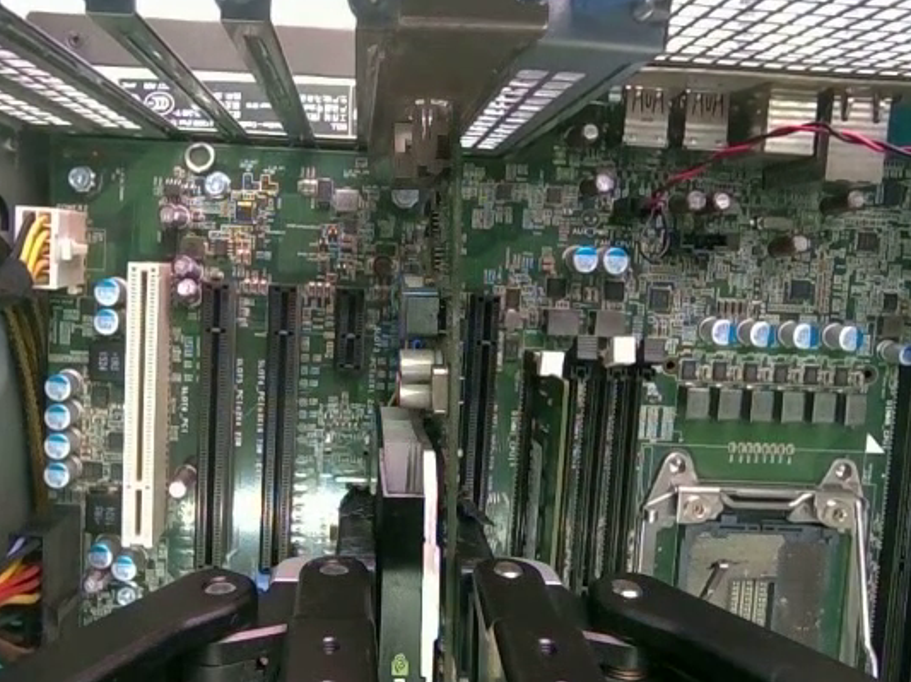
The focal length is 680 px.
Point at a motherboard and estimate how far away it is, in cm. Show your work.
Position in the image: (653, 392)
Endpoints: (52, 345), (896, 397)
Apparent span = √((896 − 52)² + (397 − 345)²) = 846 px
True span ≈ 27.4 cm
Depth = focal length × true span ÷ apparent span = 680 × 27.4 ÷ 846 = 22.0 cm
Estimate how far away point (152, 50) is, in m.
0.120
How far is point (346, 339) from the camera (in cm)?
20.7
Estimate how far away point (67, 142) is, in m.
0.206
